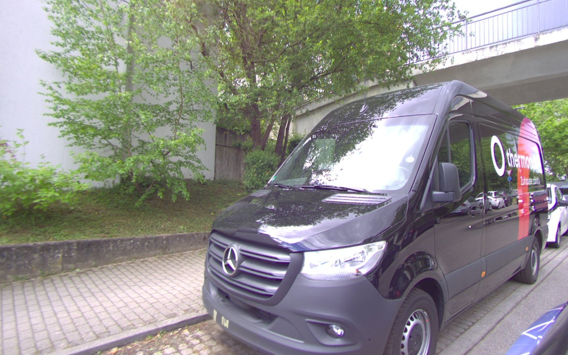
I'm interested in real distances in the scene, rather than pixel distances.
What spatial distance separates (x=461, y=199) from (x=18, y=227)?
20.0ft

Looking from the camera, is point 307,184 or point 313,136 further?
point 313,136

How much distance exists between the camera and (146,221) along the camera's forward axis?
6.21 m

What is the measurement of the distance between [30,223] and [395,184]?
18.5ft

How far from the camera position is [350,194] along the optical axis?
2.45 m

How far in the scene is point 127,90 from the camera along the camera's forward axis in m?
5.51

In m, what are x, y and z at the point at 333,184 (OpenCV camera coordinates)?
(0.43, 0.06, 2.72)

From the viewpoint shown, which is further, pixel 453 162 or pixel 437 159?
pixel 453 162

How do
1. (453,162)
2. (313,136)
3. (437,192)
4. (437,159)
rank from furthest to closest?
(313,136)
(453,162)
(437,159)
(437,192)

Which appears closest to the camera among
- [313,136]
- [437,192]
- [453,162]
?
[437,192]

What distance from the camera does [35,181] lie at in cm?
548

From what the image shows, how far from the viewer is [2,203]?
5.43 metres

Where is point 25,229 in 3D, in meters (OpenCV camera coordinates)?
(-4.05, 0.78, 4.89)

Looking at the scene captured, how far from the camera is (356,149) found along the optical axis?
4510mm

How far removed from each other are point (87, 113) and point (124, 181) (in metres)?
1.98

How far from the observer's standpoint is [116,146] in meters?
6.54

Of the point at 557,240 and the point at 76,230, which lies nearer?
the point at 76,230

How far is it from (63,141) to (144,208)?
254 cm

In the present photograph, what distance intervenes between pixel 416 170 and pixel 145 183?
7422mm

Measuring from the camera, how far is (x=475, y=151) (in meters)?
3.18

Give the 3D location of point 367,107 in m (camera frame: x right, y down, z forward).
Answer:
(0.91, -0.73, 3.39)

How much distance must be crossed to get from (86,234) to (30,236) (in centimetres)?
72

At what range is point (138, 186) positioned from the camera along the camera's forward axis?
736 centimetres
